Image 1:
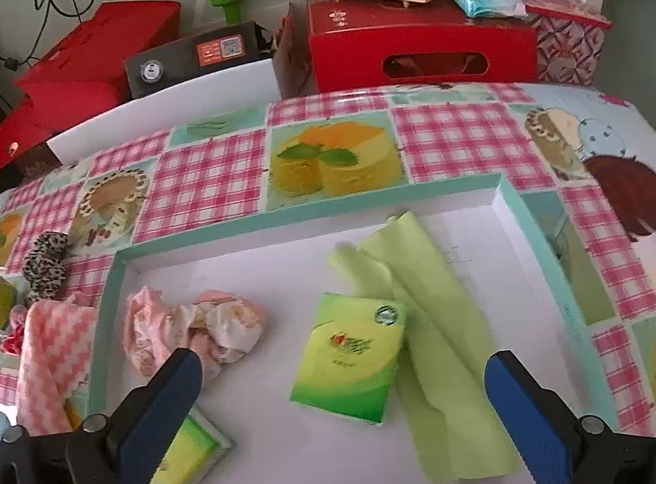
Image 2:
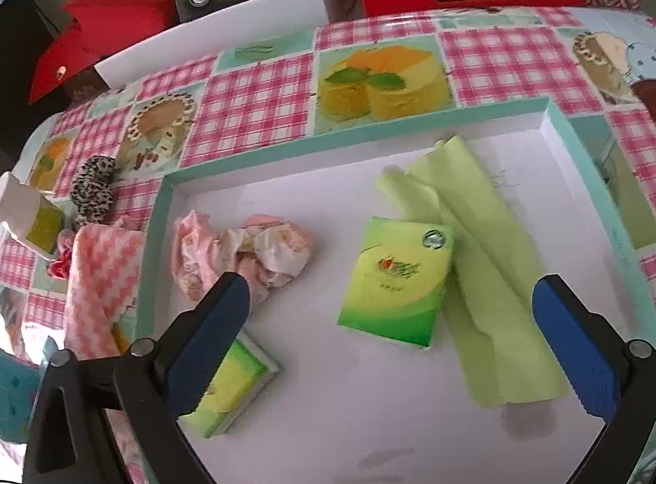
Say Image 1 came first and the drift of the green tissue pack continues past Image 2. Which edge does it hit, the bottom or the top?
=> the top
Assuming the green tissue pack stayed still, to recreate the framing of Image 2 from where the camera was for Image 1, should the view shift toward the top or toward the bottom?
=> toward the bottom
